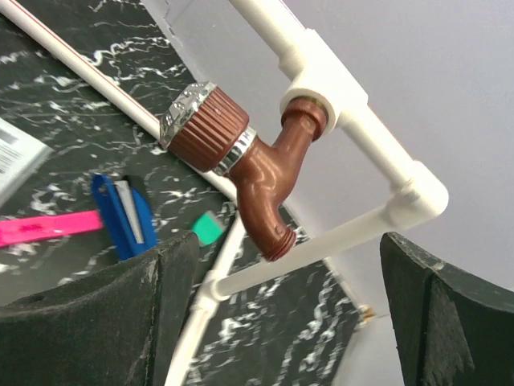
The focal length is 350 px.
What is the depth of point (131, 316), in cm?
9.1
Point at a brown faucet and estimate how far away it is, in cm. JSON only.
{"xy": [219, 145], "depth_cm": 15.5}
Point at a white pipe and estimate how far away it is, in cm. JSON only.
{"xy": [87, 72], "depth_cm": 51.3}
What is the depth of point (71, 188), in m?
0.45
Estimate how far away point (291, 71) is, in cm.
23.7
